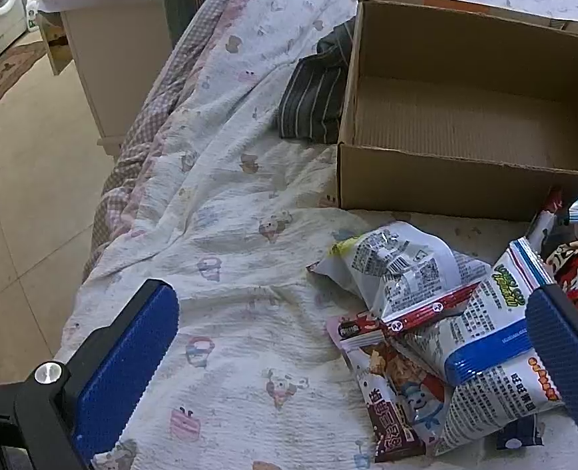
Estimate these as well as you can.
> Find out if the silver packet near column 395, row 273 is farther than 14 inches from the camera
(Y/N)
N
> Less than 15 inches between the lens and the spot at pixel column 405, row 373? (Y/N)
Y
> Is the distance from the camera to the bedspread near column 229, row 273 smaller than the distance from the camera to the white-and-blue packet near column 489, row 340? (Y/N)
N
> depth of the spot at pixel column 466, row 7
18.6 inches
> Could you estimate how far the spot at pixel column 206, row 111 is from the camera?
17.7 inches
> Please identify which of the spot at pixel column 67, row 287 and the spot at pixel column 323, row 126 is nearest the camera.
the spot at pixel column 323, row 126
> what is distance of the spot at pixel column 543, row 115 to the camera
15.5 inches
> Depth of the spot at pixel column 286, row 107 from the viewer?
16.6 inches
